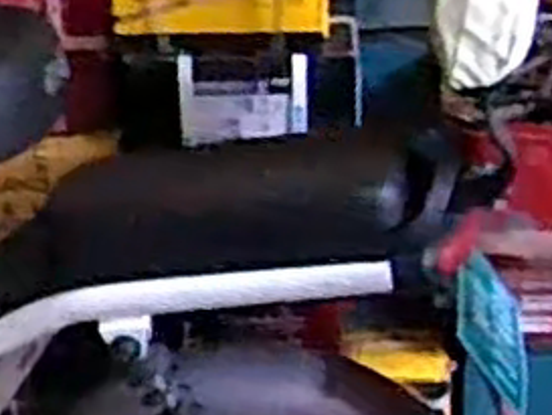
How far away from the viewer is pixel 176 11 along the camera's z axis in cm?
119.4

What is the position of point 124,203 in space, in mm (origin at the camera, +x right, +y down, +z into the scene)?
(-120, -3, 1063)

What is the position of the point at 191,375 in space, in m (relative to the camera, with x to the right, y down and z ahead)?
(-0.074, 0.146, 1.156)

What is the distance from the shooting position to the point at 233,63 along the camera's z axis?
47.92 inches

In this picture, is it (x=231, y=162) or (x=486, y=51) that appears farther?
(x=231, y=162)

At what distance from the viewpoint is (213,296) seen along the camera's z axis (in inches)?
40.49

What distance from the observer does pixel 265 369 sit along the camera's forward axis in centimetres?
115.8

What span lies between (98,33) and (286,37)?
0.574ft

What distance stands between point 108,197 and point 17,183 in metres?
0.246

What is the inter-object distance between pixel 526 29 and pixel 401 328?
1.685ft

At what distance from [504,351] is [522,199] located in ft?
0.520

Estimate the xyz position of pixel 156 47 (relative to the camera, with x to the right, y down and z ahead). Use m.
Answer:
(-0.108, -0.145, 1.222)

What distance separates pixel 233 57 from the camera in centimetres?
121.3

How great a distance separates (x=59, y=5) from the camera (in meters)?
1.233

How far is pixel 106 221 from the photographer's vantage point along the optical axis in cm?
106.4

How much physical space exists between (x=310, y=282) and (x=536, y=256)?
27.0 centimetres

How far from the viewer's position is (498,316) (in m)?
1.110

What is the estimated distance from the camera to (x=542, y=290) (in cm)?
130.2

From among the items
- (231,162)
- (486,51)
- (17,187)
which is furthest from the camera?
(17,187)

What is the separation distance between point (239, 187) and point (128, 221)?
0.092m

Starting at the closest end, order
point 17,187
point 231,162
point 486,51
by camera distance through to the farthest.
1. point 486,51
2. point 231,162
3. point 17,187
